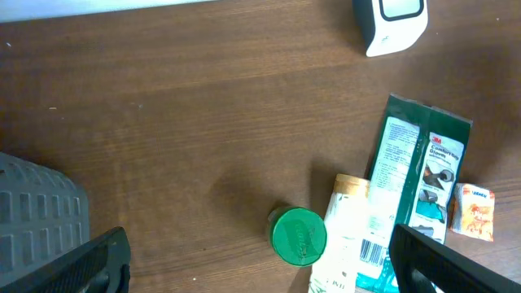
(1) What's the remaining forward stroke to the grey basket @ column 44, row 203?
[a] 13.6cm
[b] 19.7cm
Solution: [a]
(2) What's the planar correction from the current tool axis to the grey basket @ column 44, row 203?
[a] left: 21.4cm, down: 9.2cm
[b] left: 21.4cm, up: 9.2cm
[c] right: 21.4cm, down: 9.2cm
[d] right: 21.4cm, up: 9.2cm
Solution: [a]
